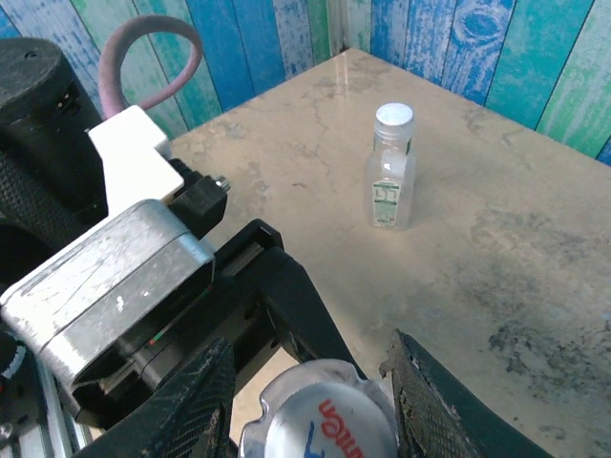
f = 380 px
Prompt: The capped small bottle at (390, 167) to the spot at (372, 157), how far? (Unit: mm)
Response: roughly 23 mm

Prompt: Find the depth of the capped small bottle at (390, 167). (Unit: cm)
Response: roughly 41.4 cm

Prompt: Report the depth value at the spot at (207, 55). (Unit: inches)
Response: roughly 27.2 in

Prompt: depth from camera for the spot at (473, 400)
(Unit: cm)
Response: roughly 6.2 cm

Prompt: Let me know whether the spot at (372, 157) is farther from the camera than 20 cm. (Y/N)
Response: Y

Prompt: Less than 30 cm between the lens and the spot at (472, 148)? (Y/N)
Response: N

